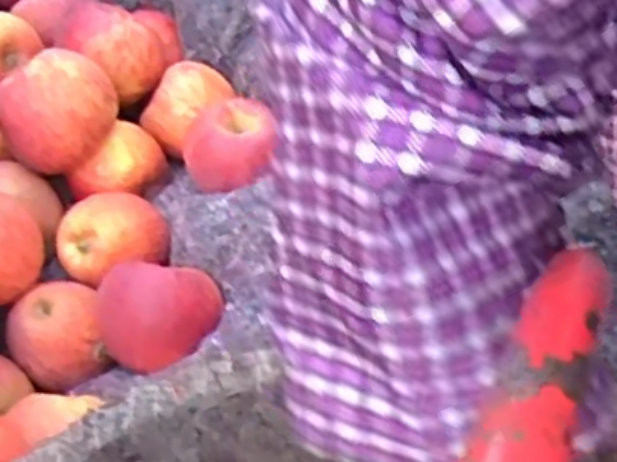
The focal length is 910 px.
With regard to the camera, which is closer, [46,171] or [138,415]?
[138,415]

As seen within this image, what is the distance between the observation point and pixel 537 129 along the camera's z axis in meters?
0.255

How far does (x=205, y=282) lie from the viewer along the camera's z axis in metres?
0.537

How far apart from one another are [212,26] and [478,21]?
0.486 m

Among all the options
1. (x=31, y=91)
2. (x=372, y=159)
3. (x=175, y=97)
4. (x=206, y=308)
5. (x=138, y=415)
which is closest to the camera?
(x=372, y=159)

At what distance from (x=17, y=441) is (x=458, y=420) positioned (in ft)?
0.827

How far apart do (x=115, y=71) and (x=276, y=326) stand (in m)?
0.376

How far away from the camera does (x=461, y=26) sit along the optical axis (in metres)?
0.225

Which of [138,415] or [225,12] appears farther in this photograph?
[225,12]

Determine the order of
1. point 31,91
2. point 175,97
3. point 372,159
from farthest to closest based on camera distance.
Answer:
point 175,97
point 31,91
point 372,159

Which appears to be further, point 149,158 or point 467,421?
point 149,158

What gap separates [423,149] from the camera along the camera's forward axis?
9.62 inches

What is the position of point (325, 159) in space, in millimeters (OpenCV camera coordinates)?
(5, -21, 268)

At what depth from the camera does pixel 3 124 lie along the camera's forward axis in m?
0.600

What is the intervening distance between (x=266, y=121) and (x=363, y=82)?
1.219 feet

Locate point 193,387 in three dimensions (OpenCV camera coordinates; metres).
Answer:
(-0.049, 0.067, 0.388)

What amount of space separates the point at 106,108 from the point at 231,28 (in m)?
0.130

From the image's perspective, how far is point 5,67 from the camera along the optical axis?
635 mm

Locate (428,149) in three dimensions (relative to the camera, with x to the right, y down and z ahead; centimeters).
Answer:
(3.2, -2.2, 24.4)

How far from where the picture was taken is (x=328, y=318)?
0.955 ft

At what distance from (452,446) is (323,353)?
0.051m

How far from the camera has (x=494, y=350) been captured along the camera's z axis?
0.863ft

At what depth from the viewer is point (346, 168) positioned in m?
0.258
